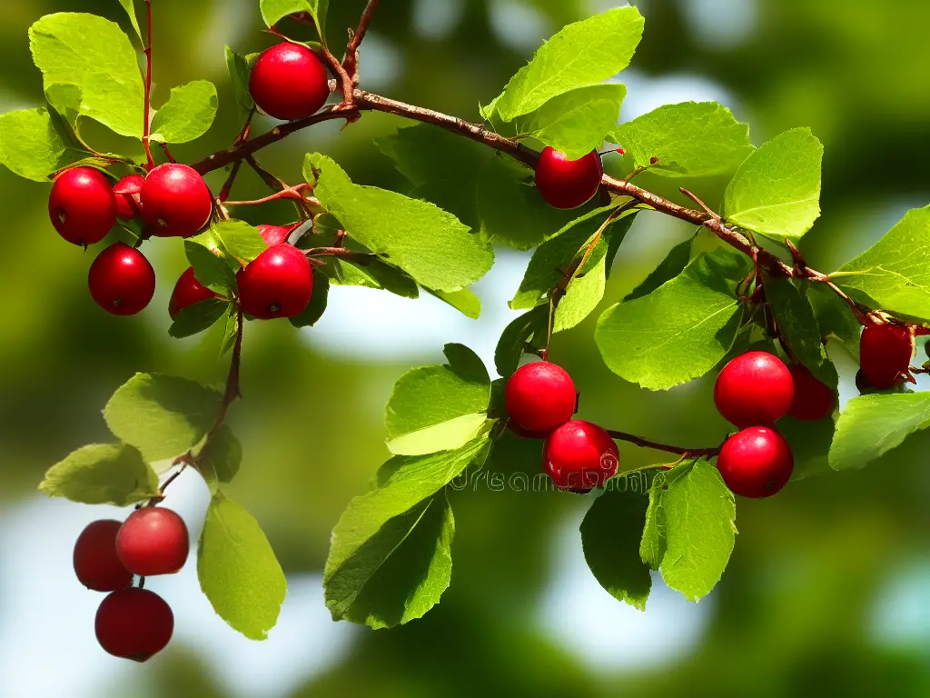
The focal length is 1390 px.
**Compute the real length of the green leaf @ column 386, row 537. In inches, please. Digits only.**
1.4

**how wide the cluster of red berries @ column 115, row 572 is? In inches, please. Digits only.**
0.7

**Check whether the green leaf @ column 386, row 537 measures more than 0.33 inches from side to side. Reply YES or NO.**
YES

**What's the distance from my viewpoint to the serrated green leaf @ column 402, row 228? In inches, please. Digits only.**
8.4

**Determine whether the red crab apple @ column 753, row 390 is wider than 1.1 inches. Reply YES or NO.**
NO

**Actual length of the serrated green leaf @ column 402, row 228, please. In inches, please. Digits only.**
1.2

